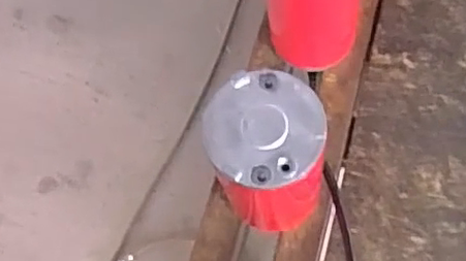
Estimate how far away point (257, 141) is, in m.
0.433
